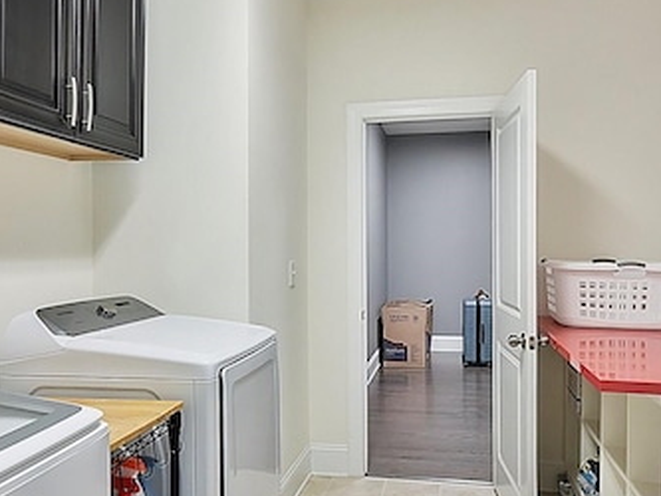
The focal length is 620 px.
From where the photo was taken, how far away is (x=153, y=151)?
2.49m

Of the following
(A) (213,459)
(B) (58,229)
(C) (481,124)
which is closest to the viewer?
(A) (213,459)

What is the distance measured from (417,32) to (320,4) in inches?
22.2

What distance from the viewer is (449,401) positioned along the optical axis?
4.78 metres

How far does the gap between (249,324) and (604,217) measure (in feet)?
6.18

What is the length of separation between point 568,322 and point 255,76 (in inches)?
67.3

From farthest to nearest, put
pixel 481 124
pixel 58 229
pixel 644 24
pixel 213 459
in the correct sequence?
1. pixel 481 124
2. pixel 644 24
3. pixel 58 229
4. pixel 213 459

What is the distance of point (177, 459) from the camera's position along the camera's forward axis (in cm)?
171

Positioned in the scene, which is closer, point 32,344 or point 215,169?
point 32,344

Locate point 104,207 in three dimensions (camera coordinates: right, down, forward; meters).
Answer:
(-0.91, -0.16, 2.53)

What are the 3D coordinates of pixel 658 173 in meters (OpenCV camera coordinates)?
(1.62, -0.37, 3.01)

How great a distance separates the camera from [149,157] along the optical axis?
2490mm

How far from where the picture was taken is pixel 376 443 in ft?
12.6

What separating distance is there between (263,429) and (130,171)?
1170 millimetres

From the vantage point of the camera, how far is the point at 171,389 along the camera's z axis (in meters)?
1.71

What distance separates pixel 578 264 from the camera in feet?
8.63

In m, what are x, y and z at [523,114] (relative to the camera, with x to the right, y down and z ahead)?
(0.78, -0.54, 2.48)

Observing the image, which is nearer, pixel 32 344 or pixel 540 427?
pixel 32 344

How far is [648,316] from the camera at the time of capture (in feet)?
8.60

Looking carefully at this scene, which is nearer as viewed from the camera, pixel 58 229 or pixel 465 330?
pixel 58 229

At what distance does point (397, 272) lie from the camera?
22.7 feet

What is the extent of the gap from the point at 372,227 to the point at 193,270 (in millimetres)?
3415

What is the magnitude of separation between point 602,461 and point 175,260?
72.3 inches
